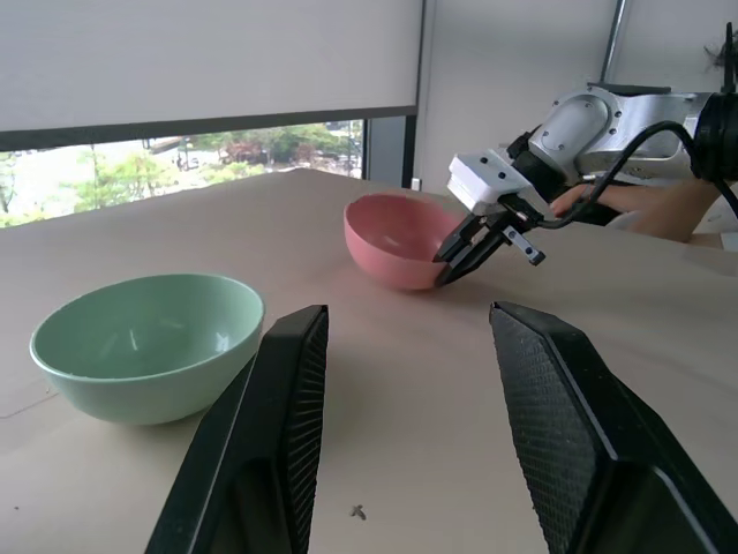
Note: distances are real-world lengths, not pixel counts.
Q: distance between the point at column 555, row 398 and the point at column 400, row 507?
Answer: 18.0 cm
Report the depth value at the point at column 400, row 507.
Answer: 22.2 cm
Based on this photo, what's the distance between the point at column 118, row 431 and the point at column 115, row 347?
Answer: 6.8 cm
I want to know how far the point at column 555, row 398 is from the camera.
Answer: 7.0 cm
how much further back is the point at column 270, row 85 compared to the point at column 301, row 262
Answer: 54.1 cm
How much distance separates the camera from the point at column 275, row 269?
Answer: 48.3 cm
